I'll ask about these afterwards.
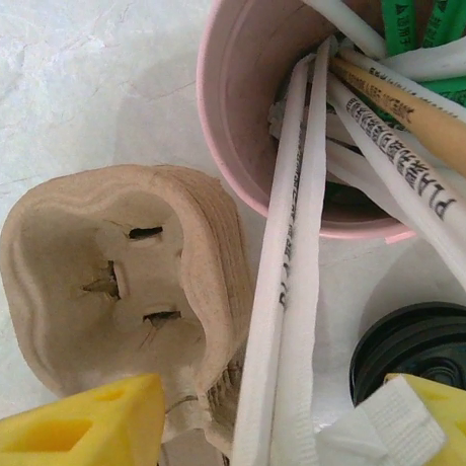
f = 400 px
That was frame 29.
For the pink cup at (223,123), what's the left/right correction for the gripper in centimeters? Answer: left by 1.6 cm
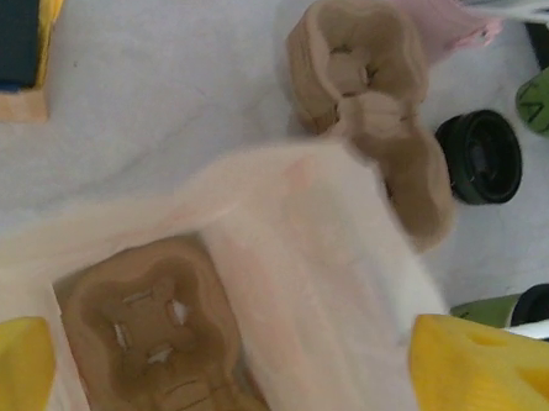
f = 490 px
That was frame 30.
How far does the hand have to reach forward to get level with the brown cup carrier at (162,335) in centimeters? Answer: 19.1 cm
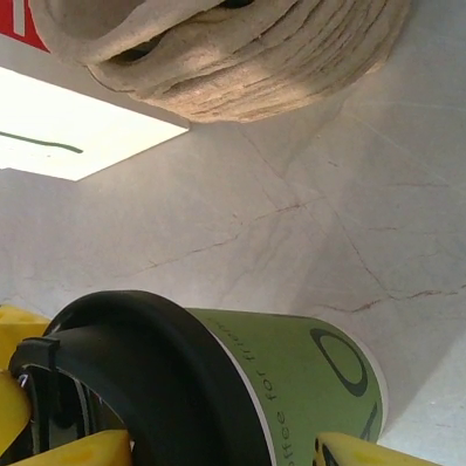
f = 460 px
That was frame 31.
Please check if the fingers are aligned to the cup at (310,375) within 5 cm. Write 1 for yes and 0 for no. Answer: 1
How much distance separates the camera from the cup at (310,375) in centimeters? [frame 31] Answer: 12.3 cm
